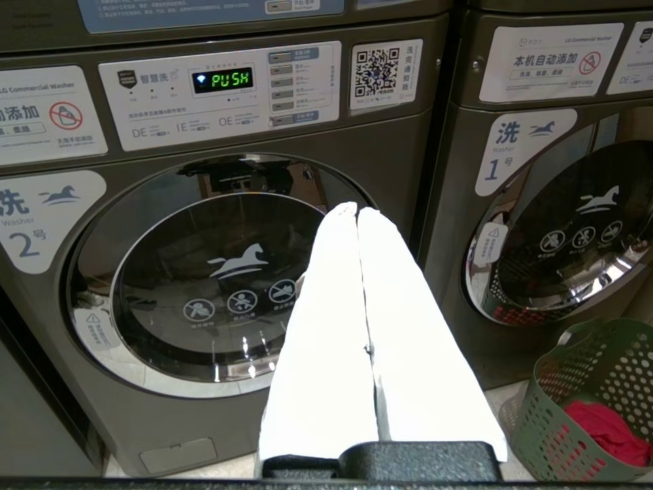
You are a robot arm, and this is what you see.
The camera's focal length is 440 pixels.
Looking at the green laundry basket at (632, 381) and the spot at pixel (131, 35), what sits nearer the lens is the spot at pixel (131, 35).
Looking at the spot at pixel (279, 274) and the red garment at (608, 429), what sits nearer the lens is the spot at pixel (279, 274).
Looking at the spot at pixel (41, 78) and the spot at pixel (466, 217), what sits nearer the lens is the spot at pixel (41, 78).
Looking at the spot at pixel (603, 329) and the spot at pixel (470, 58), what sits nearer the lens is the spot at pixel (470, 58).
